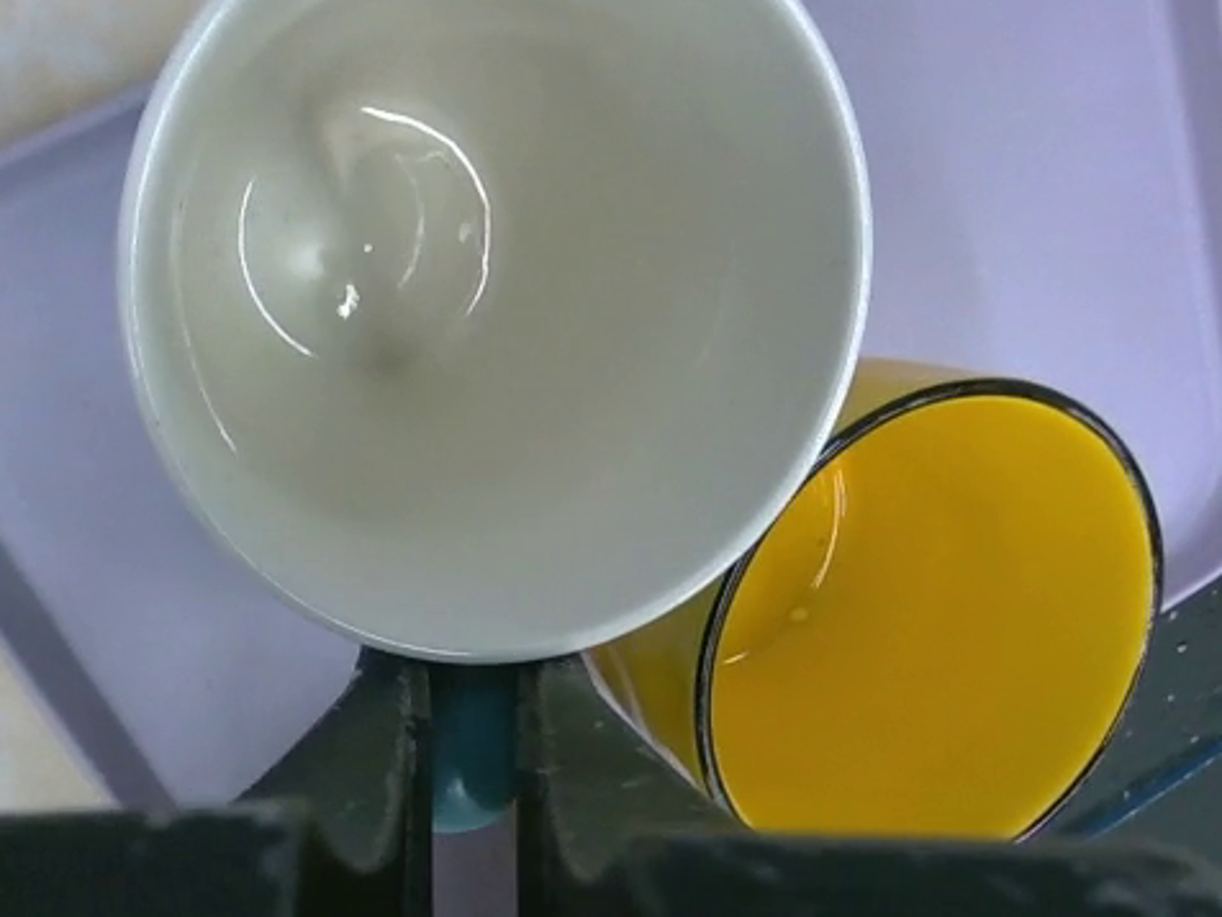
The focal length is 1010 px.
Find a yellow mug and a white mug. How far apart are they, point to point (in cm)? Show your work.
Yellow mug: at (930, 604), depth ~ 20.8 cm
White mug: at (494, 270), depth ~ 15.9 cm
Difference in the image plane ~ 10.8 cm
Depth difference = 20.8 - 15.9 = 4.9 cm
Distance = sqrt(difference in the image plane**2 + depth difference**2) = sqrt(10.8**2 + 4.9**2) = 11.9 cm
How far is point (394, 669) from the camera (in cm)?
11.4
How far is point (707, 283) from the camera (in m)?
0.131
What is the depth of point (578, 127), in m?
0.133
